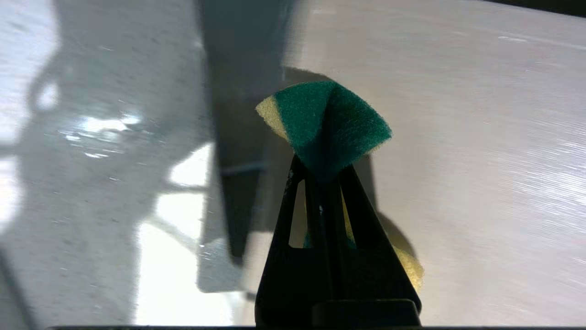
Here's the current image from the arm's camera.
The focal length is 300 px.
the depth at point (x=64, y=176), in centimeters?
20.9 centimeters

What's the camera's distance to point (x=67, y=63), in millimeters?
190 millimeters

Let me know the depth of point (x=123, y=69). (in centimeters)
20.2 centimeters

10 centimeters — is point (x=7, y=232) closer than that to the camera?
no

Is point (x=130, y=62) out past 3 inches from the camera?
yes

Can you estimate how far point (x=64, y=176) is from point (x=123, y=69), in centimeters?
8.7 centimeters

